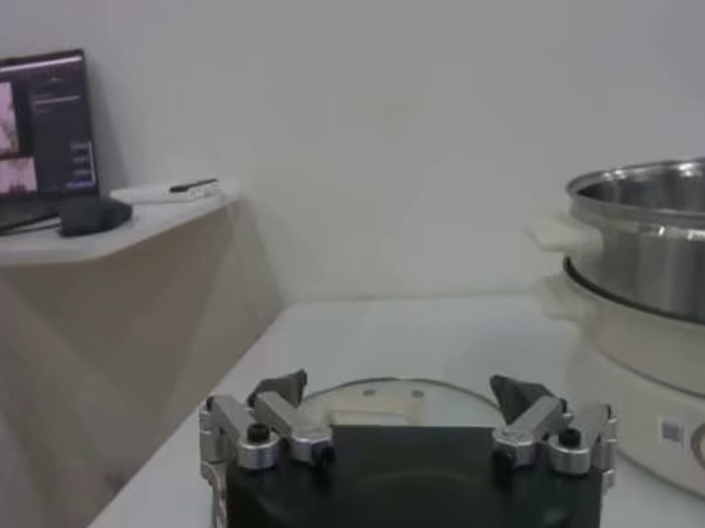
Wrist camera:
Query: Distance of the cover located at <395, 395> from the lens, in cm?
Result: approx. 54.3 cm
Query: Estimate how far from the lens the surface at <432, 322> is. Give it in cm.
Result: approx. 69.8 cm
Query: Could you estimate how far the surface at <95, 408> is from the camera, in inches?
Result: approx. 42.8 in
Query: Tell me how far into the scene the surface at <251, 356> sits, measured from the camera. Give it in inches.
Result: approx. 27.3 in
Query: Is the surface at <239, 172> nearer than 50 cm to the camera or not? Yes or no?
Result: no
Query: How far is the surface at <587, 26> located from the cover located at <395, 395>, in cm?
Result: approx. 55.6 cm
